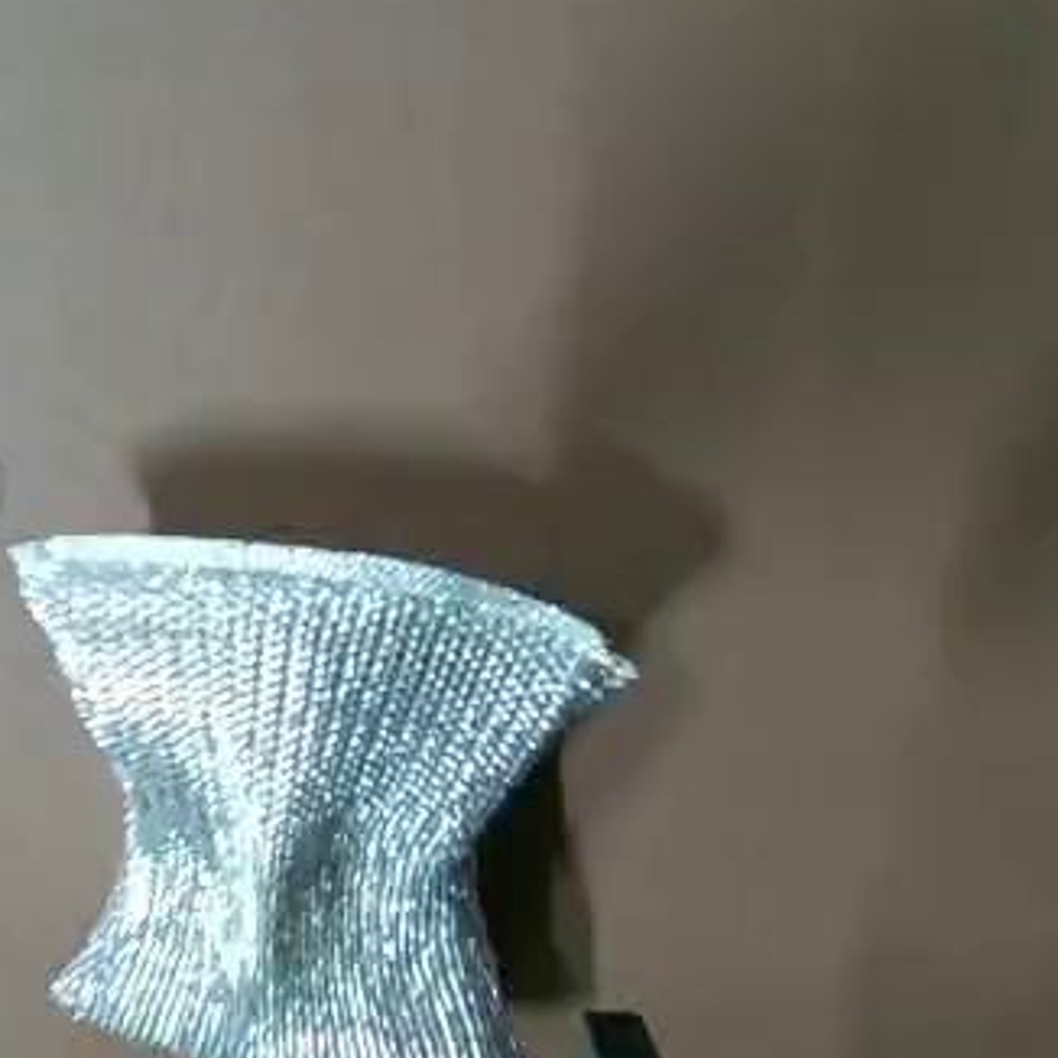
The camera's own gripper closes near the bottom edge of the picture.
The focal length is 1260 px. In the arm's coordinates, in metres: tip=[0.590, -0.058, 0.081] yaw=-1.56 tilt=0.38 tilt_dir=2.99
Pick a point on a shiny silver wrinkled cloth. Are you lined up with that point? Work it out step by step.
Shiny silver wrinkled cloth: pixel (316, 722)
Spot straight below the gripper: (325, 809)
Offset right in the picture ≈ -0.001 m
Offset up in the picture ≈ 0.017 m
Picture right, in the arm's axes = (cos(yaw), sin(yaw)) = (cos(-1.56), sin(-1.56)) = (0.011, -1.000)
Picture up, in the arm's axes = (-sin(yaw), cos(yaw)) = (1.000, 0.011)
Move = offset right × picture right + offset up × picture up = -0.001 × (0.011, -1.000) + 0.017 × (1.000, 0.011) = (0.017, 0.001) m
New position = tip + move = (0.590, -0.058) + (0.017, 0.001) = (0.607, -0.057) m
Distance to move = √(0.017² + 0.001²) = 0.017 m
Lined up (within 0.02 m)? 0.017 < 0.02, so yes
